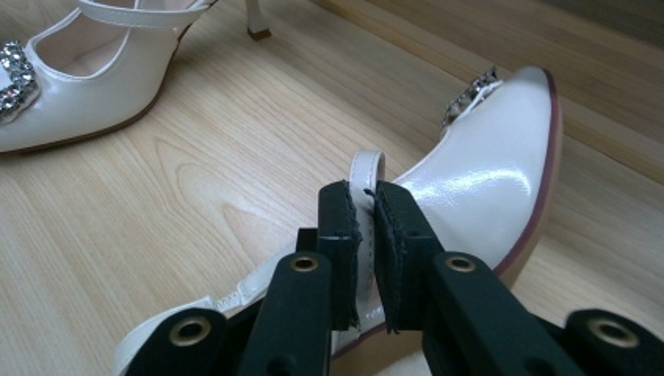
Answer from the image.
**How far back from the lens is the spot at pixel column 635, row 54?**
25.8 centimetres.

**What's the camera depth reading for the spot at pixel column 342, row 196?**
9.6 centimetres.

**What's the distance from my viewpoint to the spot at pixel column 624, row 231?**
18.2 centimetres.

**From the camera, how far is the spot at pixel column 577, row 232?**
18.1 centimetres.

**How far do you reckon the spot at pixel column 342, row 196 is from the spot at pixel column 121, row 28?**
20.2 centimetres.

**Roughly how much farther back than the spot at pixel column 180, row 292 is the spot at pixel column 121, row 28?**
4.4 centimetres.

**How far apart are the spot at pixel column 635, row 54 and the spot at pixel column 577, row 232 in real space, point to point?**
17.8 centimetres.

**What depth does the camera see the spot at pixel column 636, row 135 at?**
21.4 centimetres.

